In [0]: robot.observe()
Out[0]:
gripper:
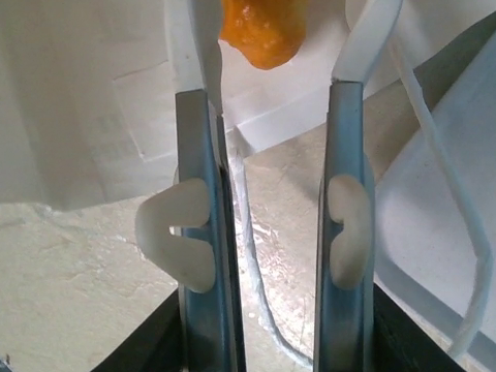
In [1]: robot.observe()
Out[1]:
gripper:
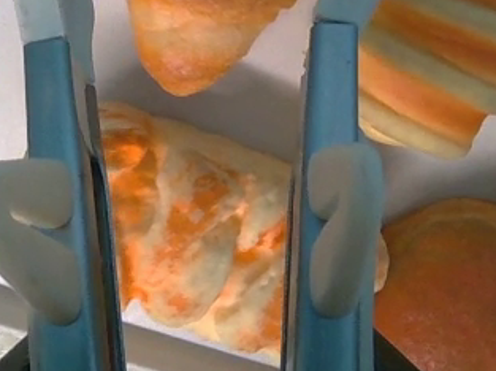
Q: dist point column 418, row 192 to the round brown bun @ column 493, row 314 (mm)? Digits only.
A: 49
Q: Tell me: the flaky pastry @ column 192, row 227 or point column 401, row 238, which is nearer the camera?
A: flaky pastry @ column 192, row 227
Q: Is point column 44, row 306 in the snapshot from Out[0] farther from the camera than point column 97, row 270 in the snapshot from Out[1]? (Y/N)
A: Y
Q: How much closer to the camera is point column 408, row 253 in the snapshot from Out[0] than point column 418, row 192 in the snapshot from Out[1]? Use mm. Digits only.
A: 57
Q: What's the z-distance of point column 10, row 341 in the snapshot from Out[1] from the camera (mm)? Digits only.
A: 233
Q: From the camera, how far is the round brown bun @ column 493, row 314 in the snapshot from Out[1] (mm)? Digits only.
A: 197
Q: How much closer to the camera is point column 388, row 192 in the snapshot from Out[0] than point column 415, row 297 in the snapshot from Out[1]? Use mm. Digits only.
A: 31
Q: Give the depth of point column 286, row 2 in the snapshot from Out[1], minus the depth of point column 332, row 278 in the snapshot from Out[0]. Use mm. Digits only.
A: 92
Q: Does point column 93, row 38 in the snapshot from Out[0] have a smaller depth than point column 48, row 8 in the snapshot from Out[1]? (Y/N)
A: N
